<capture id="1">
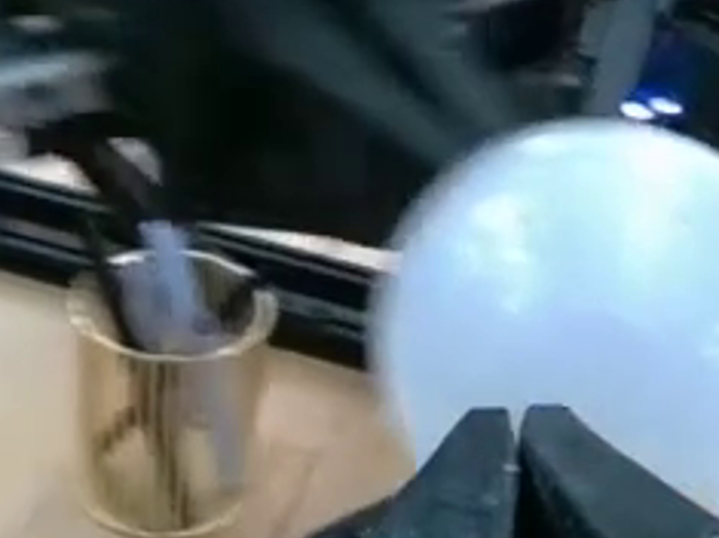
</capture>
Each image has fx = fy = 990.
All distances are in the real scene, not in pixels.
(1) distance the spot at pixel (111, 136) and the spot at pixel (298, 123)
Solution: about 1.6 in
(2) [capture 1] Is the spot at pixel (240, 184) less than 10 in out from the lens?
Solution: yep
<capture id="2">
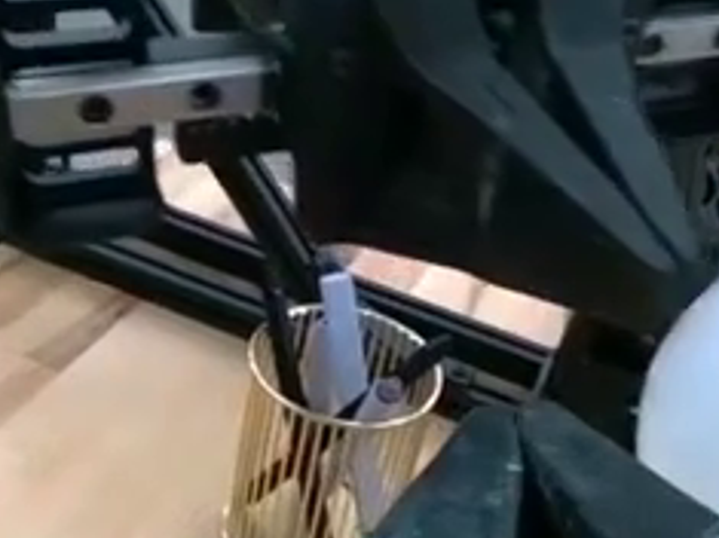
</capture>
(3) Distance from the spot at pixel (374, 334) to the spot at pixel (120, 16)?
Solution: about 10.2 in
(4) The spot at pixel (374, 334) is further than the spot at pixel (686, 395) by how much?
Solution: about 12.1 in
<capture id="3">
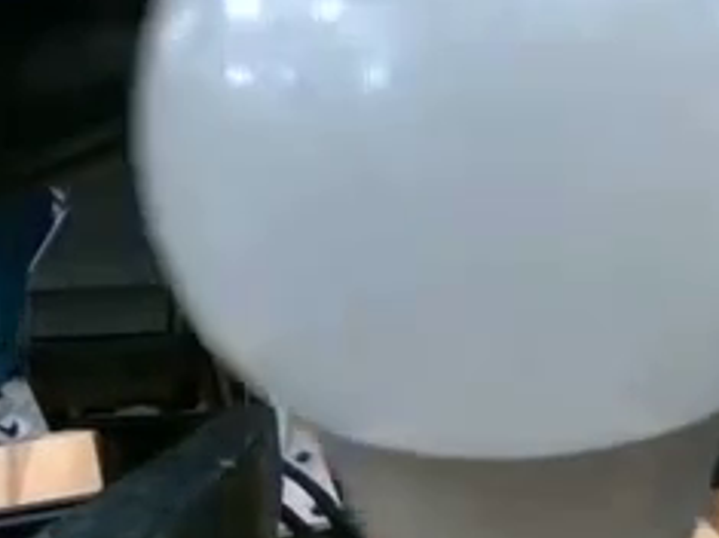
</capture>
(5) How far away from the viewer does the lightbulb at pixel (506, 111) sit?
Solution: about 3.0 in
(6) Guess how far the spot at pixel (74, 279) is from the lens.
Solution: about 16.9 in
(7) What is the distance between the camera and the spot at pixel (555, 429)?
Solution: about 3.3 in
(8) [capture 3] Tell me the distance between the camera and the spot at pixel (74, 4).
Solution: about 5.0 in
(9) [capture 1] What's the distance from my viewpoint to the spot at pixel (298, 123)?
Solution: about 6.9 in
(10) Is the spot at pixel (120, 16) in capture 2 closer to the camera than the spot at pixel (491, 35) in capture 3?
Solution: nope
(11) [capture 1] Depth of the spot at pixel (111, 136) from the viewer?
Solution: about 7.6 in
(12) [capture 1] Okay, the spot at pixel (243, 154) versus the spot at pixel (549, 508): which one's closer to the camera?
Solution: the spot at pixel (549, 508)
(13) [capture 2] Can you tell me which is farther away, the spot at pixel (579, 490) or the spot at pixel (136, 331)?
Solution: the spot at pixel (136, 331)
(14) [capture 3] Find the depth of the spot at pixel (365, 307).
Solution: about 3.3 in
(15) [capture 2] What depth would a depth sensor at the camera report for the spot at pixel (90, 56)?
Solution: about 7.1 in
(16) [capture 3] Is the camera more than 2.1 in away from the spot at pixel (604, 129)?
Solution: yep
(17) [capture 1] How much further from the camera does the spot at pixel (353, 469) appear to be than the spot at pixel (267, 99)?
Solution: about 12.2 in
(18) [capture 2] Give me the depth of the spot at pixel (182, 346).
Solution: about 21.5 in
